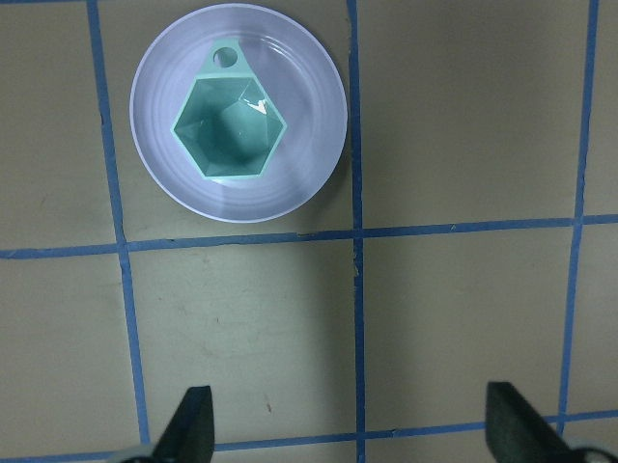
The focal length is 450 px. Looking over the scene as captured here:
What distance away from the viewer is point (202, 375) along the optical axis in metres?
0.492

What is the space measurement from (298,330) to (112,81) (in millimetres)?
314

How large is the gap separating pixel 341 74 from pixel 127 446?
0.464m

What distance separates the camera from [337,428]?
51.6cm

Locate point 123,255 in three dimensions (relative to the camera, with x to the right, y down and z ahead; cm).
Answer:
(-19.4, 2.2, 46.1)

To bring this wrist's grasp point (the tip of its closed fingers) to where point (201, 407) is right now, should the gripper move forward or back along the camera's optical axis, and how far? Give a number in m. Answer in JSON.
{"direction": "back", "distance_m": 0.027}

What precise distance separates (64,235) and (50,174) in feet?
0.206

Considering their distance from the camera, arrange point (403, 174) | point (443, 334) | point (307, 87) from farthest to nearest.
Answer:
point (443, 334), point (403, 174), point (307, 87)

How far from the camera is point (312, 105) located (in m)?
0.437

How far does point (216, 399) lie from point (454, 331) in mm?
276

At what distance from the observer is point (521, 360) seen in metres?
0.515

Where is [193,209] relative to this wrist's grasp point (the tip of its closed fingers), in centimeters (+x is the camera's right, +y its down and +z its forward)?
(-12.6, -8.0, 27.2)

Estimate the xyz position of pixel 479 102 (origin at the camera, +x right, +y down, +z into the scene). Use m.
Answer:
(0.171, -0.134, 0.457)

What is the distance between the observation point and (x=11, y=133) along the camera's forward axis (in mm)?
432

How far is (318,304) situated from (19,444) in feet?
1.198

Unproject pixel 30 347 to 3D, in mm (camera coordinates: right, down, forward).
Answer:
(-298, 121, 472)

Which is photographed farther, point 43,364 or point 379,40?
point 43,364

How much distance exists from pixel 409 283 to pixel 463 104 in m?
0.195

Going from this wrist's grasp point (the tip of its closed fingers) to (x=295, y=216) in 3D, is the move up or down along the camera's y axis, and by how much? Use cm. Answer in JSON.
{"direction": "up", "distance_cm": 7.5}

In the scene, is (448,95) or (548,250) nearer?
(448,95)

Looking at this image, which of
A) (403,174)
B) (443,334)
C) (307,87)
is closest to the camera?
(307,87)

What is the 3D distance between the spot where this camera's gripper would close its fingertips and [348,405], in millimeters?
379

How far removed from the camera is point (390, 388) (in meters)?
0.510

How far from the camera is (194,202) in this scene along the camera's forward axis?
0.437m

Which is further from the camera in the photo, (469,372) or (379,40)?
(469,372)

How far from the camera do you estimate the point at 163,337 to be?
48.1 cm

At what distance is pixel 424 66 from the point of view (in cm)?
44.6
